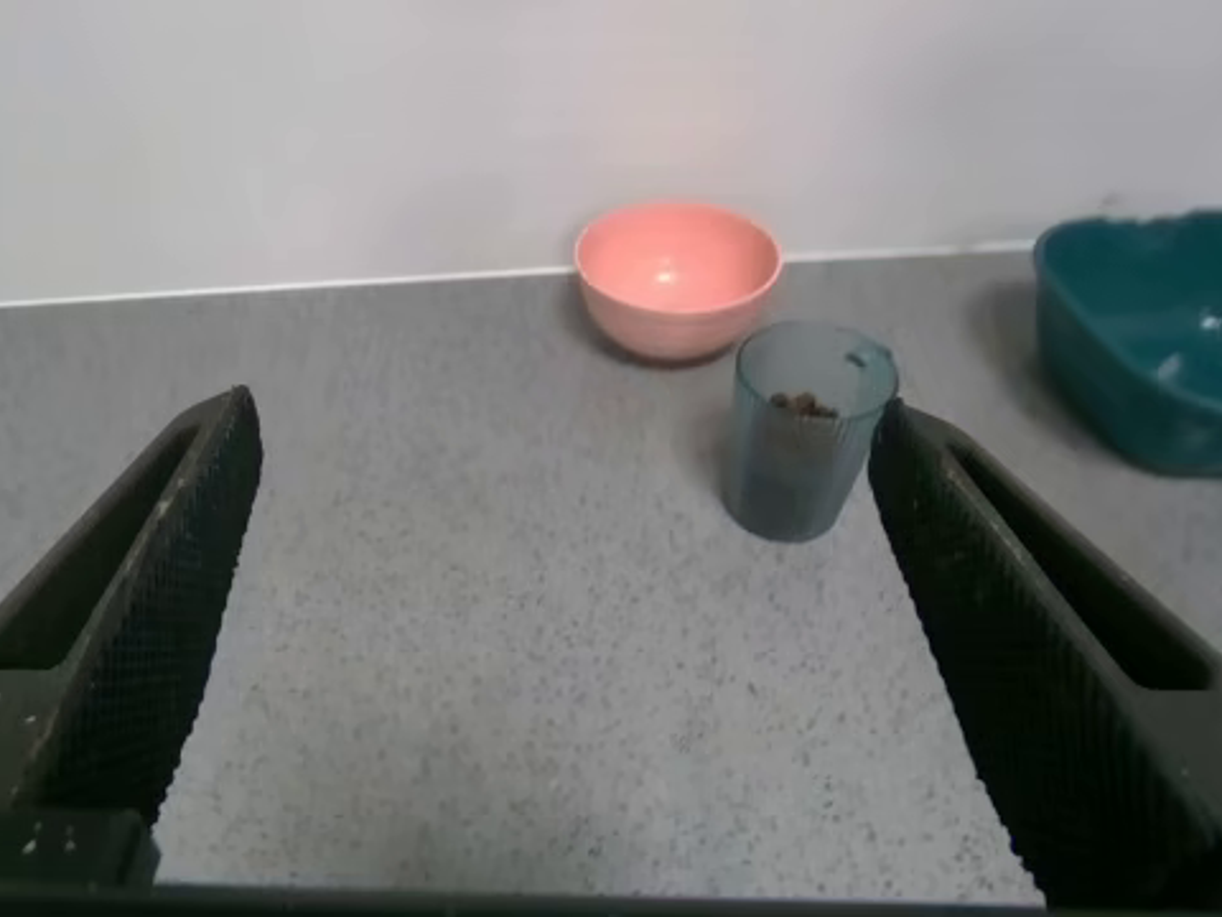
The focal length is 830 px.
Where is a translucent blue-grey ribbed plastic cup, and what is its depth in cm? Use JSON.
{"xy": [798, 454], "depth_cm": 43.2}
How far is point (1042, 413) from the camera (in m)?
0.554
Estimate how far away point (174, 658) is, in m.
0.090
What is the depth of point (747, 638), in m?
0.446
